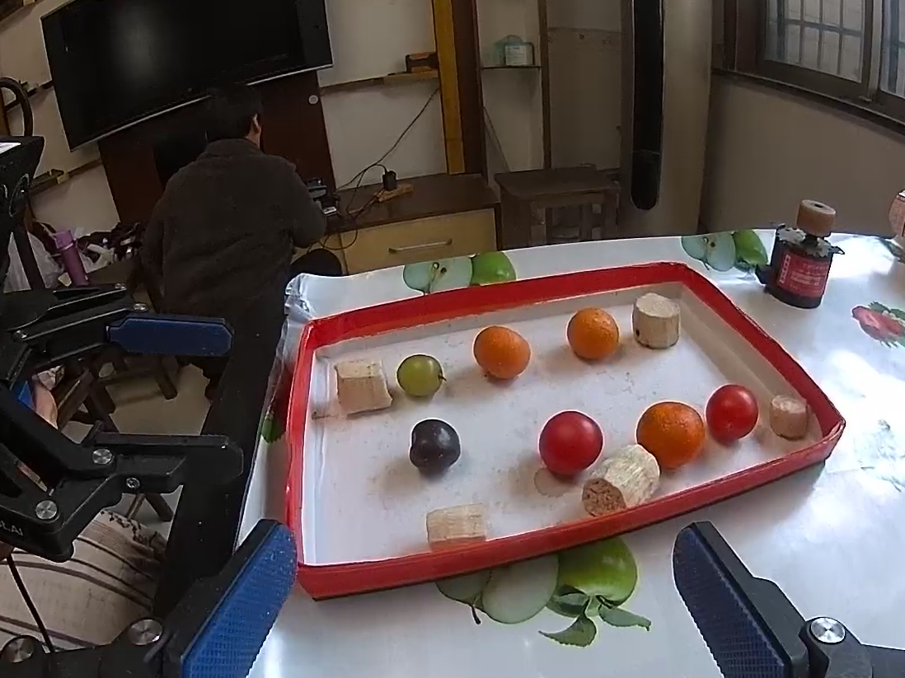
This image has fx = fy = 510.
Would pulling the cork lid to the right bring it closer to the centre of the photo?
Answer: no
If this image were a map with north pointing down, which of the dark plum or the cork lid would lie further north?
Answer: the dark plum
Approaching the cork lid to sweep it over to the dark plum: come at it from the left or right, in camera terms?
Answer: right
